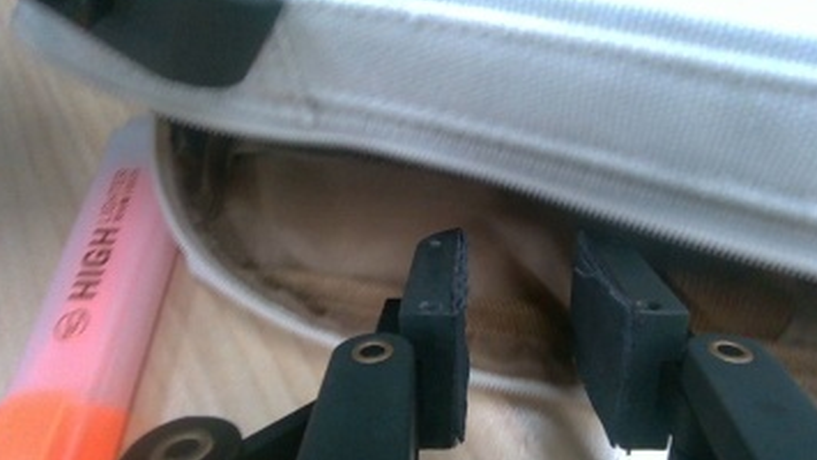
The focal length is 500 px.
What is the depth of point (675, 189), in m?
0.068
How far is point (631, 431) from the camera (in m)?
0.073
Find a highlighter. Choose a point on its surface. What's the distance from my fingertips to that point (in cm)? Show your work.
Where the fingertips would meet: pixel (515, 270), depth ~ 11.2 cm
Highlighter: pixel (58, 422), depth ~ 10.4 cm
Forward = object depth - fingertip depth = 10.4 - 11.2 = -0.8 cm
Right of the fingertips ~ -9.6 cm
Down from the fingertips ~ 3.1 cm
Distance = sqrt(forward**2 + right**2 + down**2) = sqrt((-0.8)**2 + (-9.6)**2 + 3.1**2) = 10.1 cm
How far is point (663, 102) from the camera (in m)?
0.072
